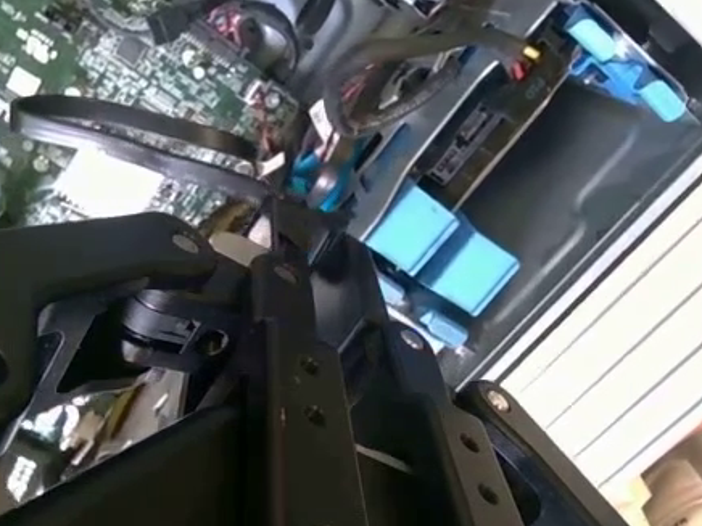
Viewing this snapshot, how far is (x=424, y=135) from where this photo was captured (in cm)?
22.8

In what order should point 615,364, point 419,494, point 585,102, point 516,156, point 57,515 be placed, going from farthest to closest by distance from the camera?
point 615,364 → point 516,156 → point 585,102 → point 419,494 → point 57,515

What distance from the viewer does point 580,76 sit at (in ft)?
0.796

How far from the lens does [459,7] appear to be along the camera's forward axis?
25.0 cm

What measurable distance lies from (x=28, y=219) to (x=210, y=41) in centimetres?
14.0

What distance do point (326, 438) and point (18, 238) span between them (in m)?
0.050

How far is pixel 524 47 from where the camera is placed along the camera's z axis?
0.202 meters

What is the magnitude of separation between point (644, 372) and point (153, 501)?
1.505 feet

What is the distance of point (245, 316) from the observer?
10.5cm

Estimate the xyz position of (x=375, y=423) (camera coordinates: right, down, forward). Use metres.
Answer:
(0.004, 0.027, 0.106)

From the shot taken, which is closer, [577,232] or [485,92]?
[485,92]

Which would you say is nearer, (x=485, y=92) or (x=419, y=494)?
(x=419, y=494)

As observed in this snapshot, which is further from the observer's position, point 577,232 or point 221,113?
point 221,113

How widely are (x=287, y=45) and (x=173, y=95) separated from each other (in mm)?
64

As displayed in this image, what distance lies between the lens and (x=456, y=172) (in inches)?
8.80

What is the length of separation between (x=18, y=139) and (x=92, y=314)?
0.902ft

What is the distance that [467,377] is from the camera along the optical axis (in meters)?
0.247

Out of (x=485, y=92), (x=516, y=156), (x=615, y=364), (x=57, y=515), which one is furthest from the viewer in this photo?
(x=615, y=364)

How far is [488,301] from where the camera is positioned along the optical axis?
23.8cm

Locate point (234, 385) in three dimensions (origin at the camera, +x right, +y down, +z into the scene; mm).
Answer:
(-18, 19, 96)

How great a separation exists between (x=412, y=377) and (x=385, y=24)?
0.264 m

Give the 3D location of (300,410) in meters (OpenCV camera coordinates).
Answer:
(-0.007, 0.019, 0.082)

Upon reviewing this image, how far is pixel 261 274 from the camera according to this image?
0.113m
